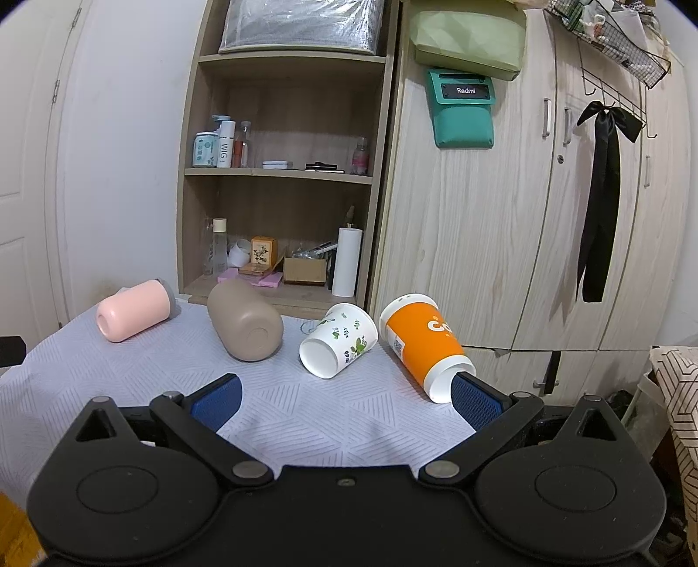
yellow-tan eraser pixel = Not in frame.
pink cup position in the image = 133,316
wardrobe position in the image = 524,240
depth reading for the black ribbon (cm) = 51.3
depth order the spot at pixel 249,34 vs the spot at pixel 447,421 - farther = spot at pixel 249,34
